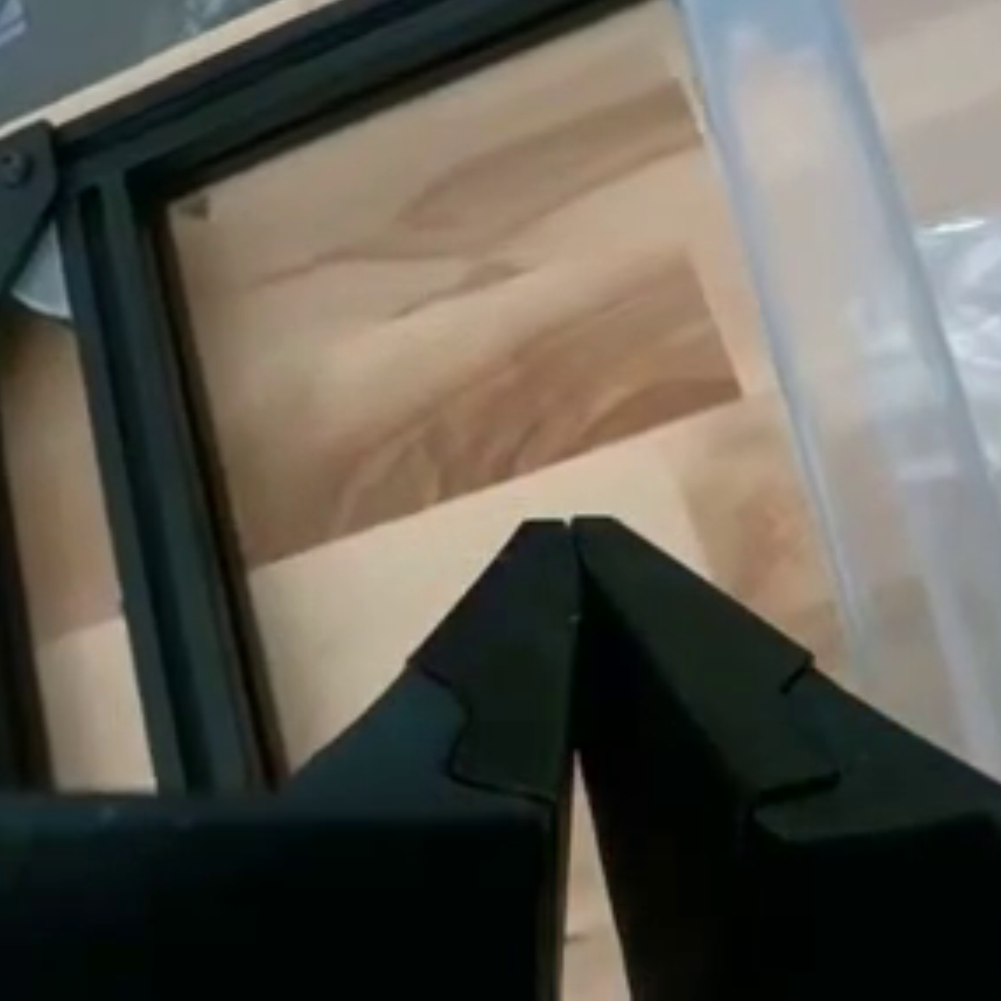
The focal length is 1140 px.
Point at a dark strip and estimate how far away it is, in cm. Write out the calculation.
Location: (201, 684)
Edges: (106, 501), (209, 481)
Size in the image = sqrt((209 - 106)^2 + (501 - 481)^2) = 105 px
True size: about 2.3 cm
Depth = focal length * true size / size in the image = 1140 * 2.3 / 105 = 25.0 cm
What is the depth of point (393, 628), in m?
0.244
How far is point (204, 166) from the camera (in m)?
0.284
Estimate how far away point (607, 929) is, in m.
0.212
